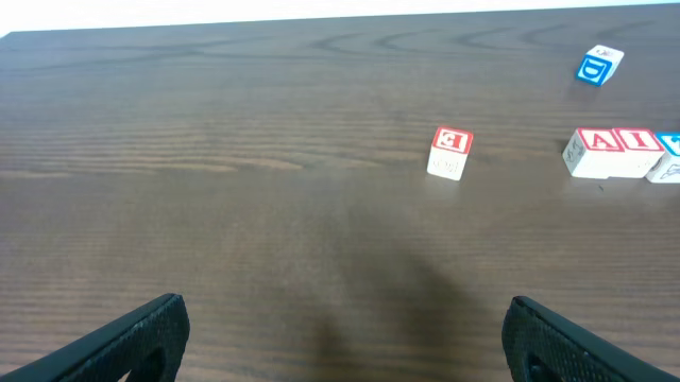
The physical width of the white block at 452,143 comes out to 29 mm.
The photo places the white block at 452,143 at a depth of 286 mm.
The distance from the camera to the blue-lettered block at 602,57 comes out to 375 mm.
